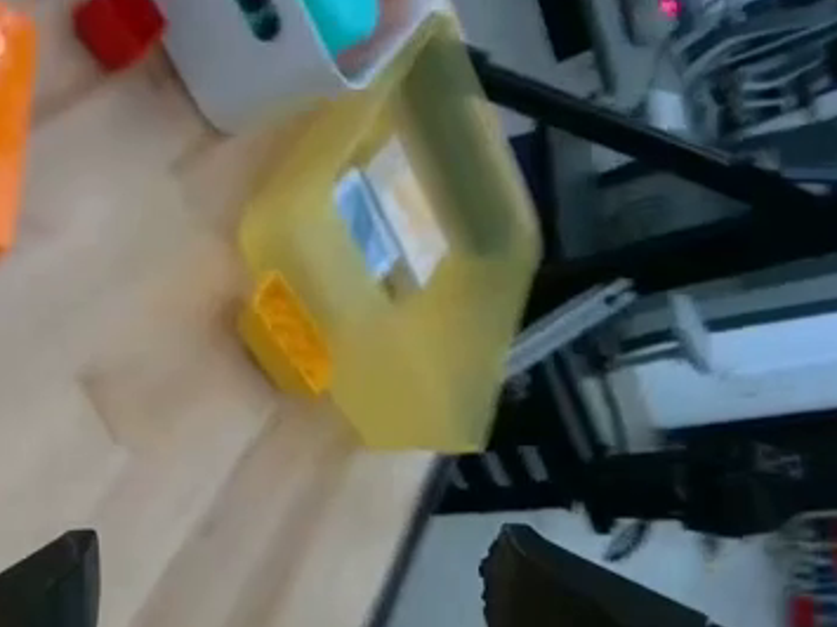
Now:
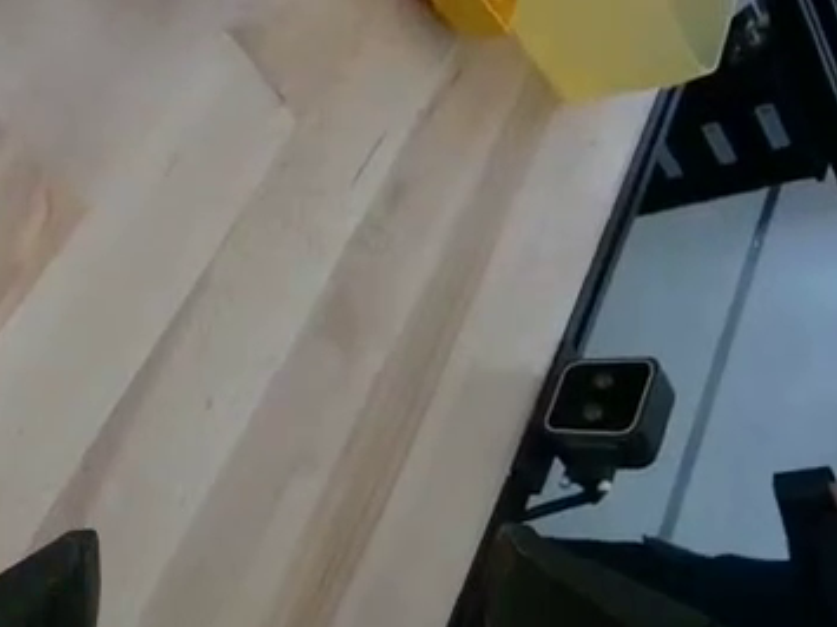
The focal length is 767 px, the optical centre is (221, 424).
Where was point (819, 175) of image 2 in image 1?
[567, 507]
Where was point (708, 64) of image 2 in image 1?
[474, 443]
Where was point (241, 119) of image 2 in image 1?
[77, 458]
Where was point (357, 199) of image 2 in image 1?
[175, 532]
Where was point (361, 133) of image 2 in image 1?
[186, 472]
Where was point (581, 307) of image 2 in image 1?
out of view
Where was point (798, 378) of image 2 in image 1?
out of view
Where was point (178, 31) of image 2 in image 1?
[30, 380]
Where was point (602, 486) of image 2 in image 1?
out of view
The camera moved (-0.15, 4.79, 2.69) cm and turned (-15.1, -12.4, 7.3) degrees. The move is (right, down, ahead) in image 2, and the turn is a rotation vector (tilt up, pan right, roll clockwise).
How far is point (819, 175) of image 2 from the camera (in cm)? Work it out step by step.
Same point in image 1: (567, 507)
Lens distortion: too large to triangulate
Estimated depth: about 63.4 cm
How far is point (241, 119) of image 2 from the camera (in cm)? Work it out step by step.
Same point in image 1: (77, 458)
Lens distortion: small
Without the rotation = (77, 458) rotated by (15.1, 12.4, -7.3) degrees = (236, 262)
Disparity in y = 262 - 119 = 143 px
Pixels from centre = 262 - 424 = -162 px
Depth = (focal length * move down - pixels from centre * move ahead) / disparity = (767 * 4.79 - (-162) * 2.69) / 143 = (3673.93 - (-435.78)) / 143 = 4109.71 / 143 = 28.7 cm
